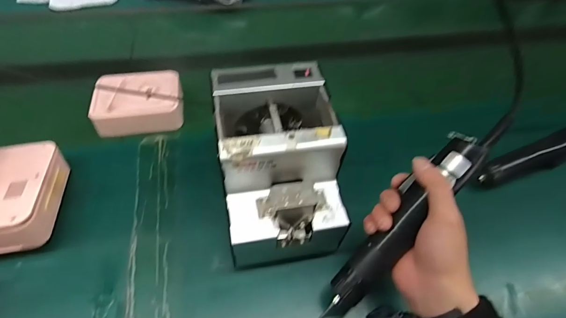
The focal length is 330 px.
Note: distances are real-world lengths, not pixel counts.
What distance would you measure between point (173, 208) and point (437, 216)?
308mm

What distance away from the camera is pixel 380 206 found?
0.332 meters

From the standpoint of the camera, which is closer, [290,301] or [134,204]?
[290,301]

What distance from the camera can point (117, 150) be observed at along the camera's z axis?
1.580ft

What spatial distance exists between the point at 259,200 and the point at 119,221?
7.67 inches

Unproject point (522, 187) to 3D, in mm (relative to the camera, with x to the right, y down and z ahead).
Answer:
(823, 99, 1137)

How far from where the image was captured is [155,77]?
0.533 meters

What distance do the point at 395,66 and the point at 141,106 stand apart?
0.469 meters

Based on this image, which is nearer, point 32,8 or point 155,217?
point 155,217

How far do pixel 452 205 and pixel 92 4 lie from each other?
809mm

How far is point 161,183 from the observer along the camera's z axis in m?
0.447

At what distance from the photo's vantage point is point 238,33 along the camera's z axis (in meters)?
0.802

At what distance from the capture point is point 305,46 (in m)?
0.724

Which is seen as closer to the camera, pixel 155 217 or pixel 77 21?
pixel 155 217

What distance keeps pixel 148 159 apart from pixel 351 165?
0.410m

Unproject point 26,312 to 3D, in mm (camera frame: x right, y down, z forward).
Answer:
(-269, 161, 346)

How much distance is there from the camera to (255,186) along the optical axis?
1.166 feet

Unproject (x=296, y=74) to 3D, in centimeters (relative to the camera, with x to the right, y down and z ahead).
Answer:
(1.5, -9.4, 37.0)

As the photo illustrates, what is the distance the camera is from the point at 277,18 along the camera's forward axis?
790 millimetres

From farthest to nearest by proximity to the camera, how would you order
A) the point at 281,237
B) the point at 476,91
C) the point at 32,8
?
the point at 32,8
the point at 476,91
the point at 281,237

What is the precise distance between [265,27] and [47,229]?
621 millimetres

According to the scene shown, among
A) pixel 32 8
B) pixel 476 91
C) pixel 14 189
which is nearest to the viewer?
pixel 14 189

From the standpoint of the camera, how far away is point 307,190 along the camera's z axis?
0.330 m
